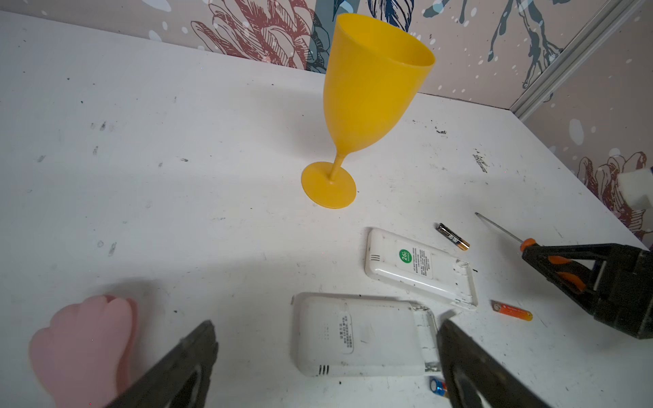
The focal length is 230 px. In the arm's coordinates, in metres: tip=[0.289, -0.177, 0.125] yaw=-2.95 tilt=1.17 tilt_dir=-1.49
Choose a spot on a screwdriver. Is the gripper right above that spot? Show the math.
Screwdriver: pixel (556, 259)
Spot straight below the gripper: (283, 366)
Gap right in the picture ≈ 0.288 m
Gap up in the picture ≈ 0.092 m
Picture right, in the arm's axes = (cos(yaw), sin(yaw)) = (cos(-2.95), sin(-2.95)) = (-0.982, -0.190)
Picture up, in the arm's axes = (-sin(yaw), cos(yaw)) = (0.190, -0.982)
Move = gap right × picture right + gap up × picture up = 0.288 × (-0.982, -0.190) + 0.092 × (0.190, -0.982) = (-0.265, -0.145) m
Goal = tip + move = (0.289, -0.177) + (-0.265, -0.145) = (0.024, -0.322) m
Distance to move = √((-0.265)² + (-0.145)²) = 0.302 m
Lined up (within 0.02 m)? 0.302 ≥ 0.02, so no
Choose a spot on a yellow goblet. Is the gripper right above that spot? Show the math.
Yellow goblet: pixel (382, 63)
Spot straight below the gripper: (283, 366)
Gap right in the picture ≈ 0.028 m
Gap up in the picture ≈ 0.146 m
Picture right, in the arm's axes = (cos(yaw), sin(yaw)) = (cos(-2.95), sin(-2.95)) = (-0.982, -0.190)
Picture up, in the arm's axes = (-sin(yaw), cos(yaw)) = (0.190, -0.982)
Move = gap right × picture right + gap up × picture up = 0.028 × (-0.982, -0.190) + 0.146 × (0.190, -0.982) = (0.000, -0.149) m
Goal = tip + move = (0.289, -0.177) + (0.000, -0.149) = (0.289, -0.326) m
Distance to move = √(0.000² + (-0.149)²) = 0.149 m
Lined up (within 0.02 m)? 0.149 ≥ 0.02, so no
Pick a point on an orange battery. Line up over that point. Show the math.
Orange battery: pixel (502, 308)
Spot straight below the gripper: (283, 366)
Gap right in the picture ≈ 0.236 m
Gap up in the picture ≈ 0.053 m
Picture right, in the arm's axes = (cos(yaw), sin(yaw)) = (cos(-2.95), sin(-2.95)) = (-0.982, -0.190)
Picture up, in the arm's axes = (-sin(yaw), cos(yaw)) = (0.190, -0.982)
Move = gap right × picture right + gap up × picture up = 0.236 × (-0.982, -0.190) + 0.053 × (0.190, -0.982) = (-0.222, -0.097) m
Goal = tip + move = (0.289, -0.177) + (-0.222, -0.097) = (0.067, -0.274) m
Distance to move = √((-0.222)² + (-0.097)²) = 0.242 m
Lined up before the move (within 0.02 m)? 0.242 ≥ 0.02, so no
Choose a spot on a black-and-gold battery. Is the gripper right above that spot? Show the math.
Black-and-gold battery: pixel (443, 230)
Spot straight below the gripper: (283, 366)
Gap right in the picture ≈ 0.194 m
Gap up in the picture ≈ 0.142 m
Picture right, in the arm's axes = (cos(yaw), sin(yaw)) = (cos(-2.95), sin(-2.95)) = (-0.982, -0.190)
Picture up, in the arm's axes = (-sin(yaw), cos(yaw)) = (0.190, -0.982)
Move = gap right × picture right + gap up × picture up = 0.194 × (-0.982, -0.190) + 0.142 × (0.190, -0.982) = (-0.164, -0.176) m
Goal = tip + move = (0.289, -0.177) + (-0.164, -0.176) = (0.125, -0.353) m
Distance to move = √((-0.164)² + (-0.176)²) = 0.241 m
Lined up (within 0.02 m)? 0.241 ≥ 0.02, so no
